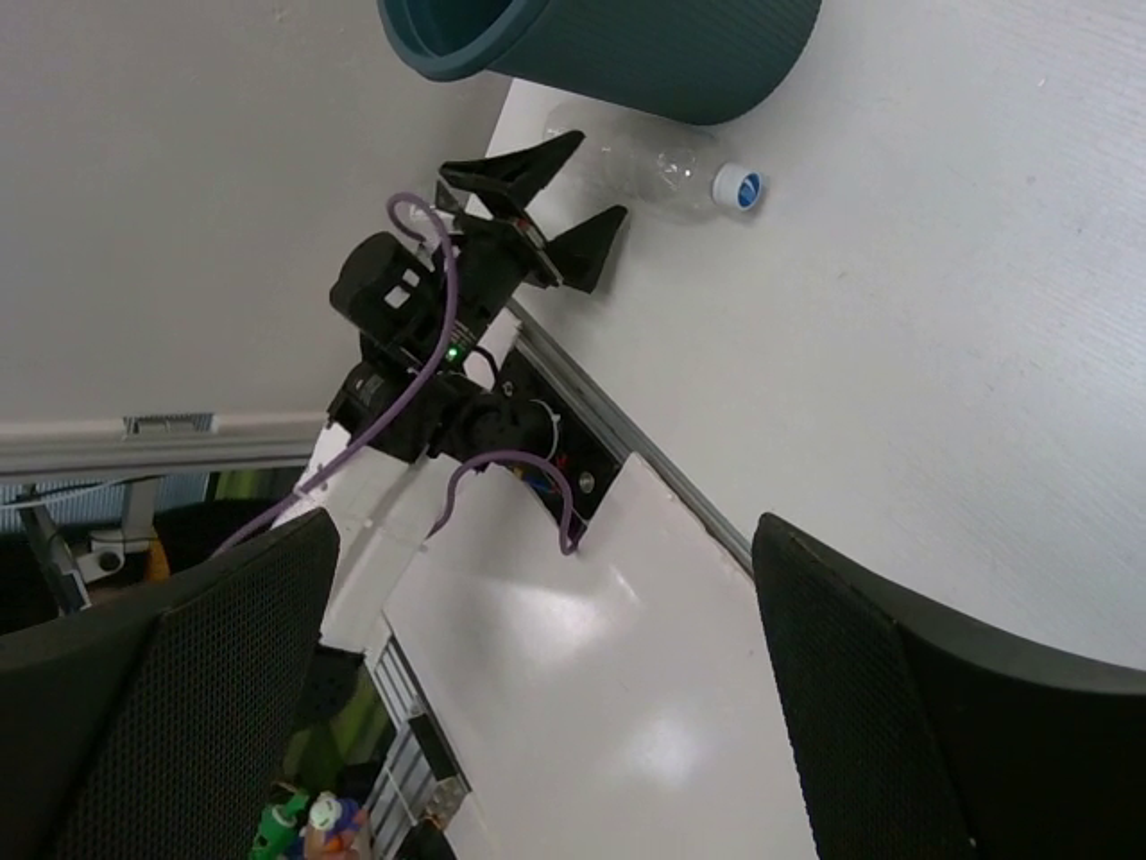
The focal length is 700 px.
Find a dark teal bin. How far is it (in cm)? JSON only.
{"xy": [690, 61], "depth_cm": 44.5}
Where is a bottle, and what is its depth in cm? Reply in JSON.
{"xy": [667, 165], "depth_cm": 59.9}
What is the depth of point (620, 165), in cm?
64.0
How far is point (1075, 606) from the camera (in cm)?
39.5
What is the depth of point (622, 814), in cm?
66.3
